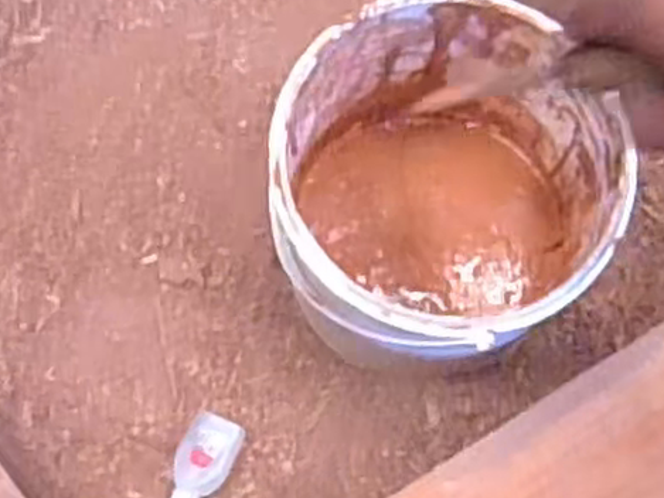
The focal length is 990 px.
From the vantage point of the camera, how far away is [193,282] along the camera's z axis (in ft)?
2.16

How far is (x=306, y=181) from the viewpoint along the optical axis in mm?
639

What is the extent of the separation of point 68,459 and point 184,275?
13.7 centimetres

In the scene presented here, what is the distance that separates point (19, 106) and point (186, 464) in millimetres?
280

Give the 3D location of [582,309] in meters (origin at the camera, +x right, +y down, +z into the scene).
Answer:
(0.165, 0.040, 0.648)

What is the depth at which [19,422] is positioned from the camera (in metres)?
0.64

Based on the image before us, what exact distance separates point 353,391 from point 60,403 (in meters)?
0.19

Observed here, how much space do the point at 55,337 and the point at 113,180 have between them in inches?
4.45

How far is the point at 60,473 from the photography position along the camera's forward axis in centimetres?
62.7

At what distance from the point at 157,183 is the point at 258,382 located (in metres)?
0.15

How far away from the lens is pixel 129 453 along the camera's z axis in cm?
63.0

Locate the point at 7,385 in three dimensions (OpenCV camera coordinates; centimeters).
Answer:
(-20.8, 8.8, 64.2)

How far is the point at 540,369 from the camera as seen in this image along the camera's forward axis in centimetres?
63.8

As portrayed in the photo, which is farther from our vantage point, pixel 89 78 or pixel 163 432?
pixel 89 78

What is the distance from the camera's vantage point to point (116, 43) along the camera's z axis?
708mm

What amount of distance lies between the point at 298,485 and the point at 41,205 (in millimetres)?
257

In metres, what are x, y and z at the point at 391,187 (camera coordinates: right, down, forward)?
(0.039, -0.040, 0.644)

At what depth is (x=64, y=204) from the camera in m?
0.68

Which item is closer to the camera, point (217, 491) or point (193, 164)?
point (217, 491)

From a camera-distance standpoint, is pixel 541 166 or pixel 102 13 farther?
pixel 102 13

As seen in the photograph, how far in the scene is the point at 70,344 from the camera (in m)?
0.65
